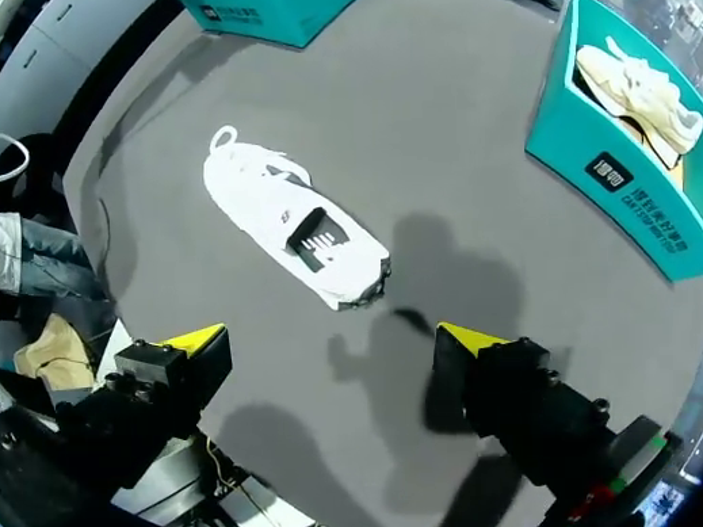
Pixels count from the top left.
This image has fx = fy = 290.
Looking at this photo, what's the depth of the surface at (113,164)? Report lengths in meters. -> 0.476
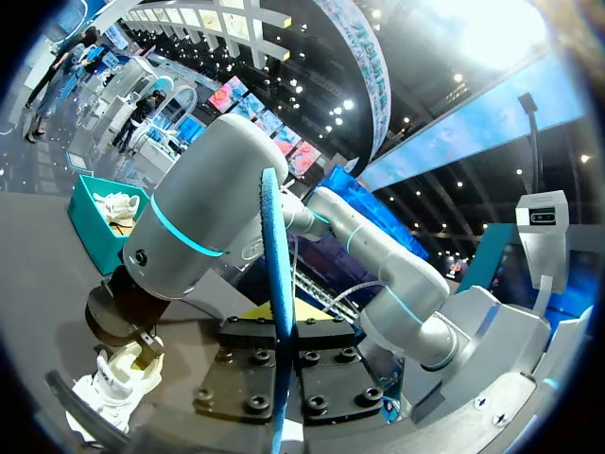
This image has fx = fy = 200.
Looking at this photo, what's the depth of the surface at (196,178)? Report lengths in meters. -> 0.143
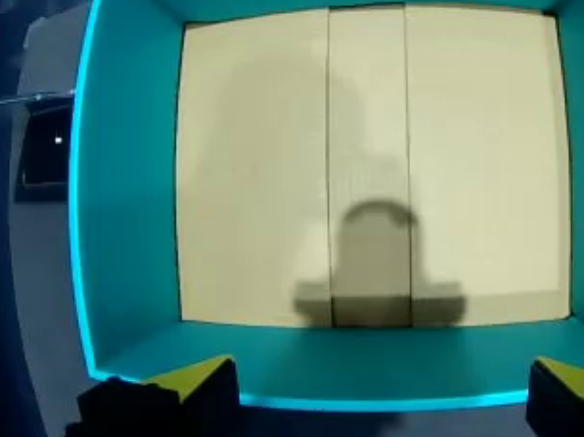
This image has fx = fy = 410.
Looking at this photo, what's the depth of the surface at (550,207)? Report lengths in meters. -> 0.291
